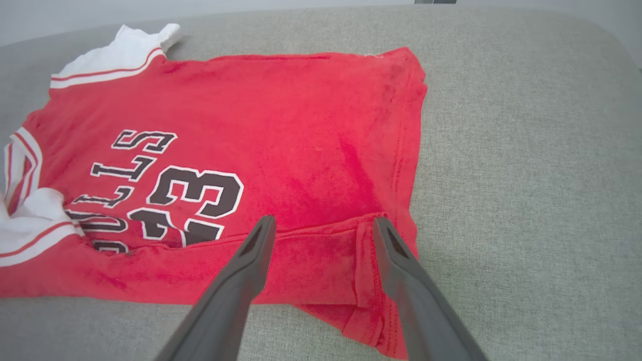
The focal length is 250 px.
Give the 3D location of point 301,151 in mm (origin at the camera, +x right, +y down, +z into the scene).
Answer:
(-16, -25, 211)

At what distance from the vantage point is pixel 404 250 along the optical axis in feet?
0.281

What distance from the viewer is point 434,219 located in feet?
0.602

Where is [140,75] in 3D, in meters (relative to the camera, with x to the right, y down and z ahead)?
(-0.207, -0.122, 0.278)

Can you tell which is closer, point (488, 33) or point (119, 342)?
point (119, 342)

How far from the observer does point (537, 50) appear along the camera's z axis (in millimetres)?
243

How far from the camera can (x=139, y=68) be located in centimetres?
28.2

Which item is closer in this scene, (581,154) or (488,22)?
(581,154)

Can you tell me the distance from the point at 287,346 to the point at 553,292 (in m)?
0.184

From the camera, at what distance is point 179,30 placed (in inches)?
11.68

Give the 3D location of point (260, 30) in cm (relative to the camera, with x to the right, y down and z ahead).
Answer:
(-7.3, -18.4, 29.8)

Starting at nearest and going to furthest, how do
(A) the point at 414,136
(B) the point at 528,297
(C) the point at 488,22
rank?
(B) the point at 528,297 → (A) the point at 414,136 → (C) the point at 488,22

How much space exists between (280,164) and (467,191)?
0.150 metres

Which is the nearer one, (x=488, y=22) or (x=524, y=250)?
(x=524, y=250)

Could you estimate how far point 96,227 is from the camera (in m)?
0.210

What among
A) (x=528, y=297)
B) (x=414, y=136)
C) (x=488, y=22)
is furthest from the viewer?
(x=488, y=22)

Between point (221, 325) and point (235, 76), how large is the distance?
0.252m

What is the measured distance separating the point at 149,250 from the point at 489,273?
0.245 m

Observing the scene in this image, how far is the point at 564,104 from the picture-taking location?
211mm

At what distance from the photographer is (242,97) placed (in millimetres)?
244

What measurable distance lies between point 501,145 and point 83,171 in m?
0.385

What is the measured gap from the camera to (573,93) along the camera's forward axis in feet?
0.708

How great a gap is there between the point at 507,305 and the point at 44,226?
0.359m
